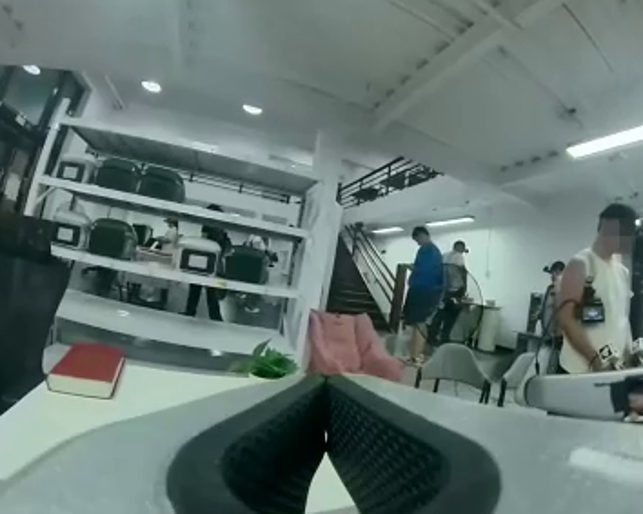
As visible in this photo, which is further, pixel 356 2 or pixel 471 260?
pixel 471 260

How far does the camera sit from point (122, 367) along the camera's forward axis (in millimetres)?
752

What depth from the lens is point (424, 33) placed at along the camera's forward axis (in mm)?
1542

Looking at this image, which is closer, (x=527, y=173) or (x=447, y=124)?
(x=447, y=124)

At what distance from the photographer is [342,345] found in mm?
2315

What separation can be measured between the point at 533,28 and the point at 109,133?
9.677 feet

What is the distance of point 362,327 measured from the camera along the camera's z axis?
8.016 feet

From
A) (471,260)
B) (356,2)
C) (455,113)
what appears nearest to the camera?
(356,2)

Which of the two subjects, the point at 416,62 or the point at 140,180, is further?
the point at 416,62

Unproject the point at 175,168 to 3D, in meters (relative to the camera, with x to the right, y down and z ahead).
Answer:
(-1.287, -0.770, 2.166)

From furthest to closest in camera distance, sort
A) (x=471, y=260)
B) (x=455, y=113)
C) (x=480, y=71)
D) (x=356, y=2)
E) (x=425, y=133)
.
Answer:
(x=471, y=260), (x=425, y=133), (x=455, y=113), (x=480, y=71), (x=356, y=2)

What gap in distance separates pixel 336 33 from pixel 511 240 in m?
4.42

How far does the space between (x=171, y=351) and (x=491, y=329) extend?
4528 millimetres

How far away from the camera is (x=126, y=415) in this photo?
54.1 centimetres

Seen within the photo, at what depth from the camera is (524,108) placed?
2.00 meters

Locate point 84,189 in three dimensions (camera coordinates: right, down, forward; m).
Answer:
(-1.503, -0.404, 1.387)

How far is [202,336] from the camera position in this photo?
179.7 cm

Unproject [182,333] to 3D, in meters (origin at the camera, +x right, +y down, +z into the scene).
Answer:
(-0.955, 0.535, 1.753)

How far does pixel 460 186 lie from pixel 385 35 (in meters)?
3.35

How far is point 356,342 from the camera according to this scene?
2.40 metres

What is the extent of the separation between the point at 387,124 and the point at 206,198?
5.91m

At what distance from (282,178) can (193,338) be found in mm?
1354

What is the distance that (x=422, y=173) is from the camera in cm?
560.4
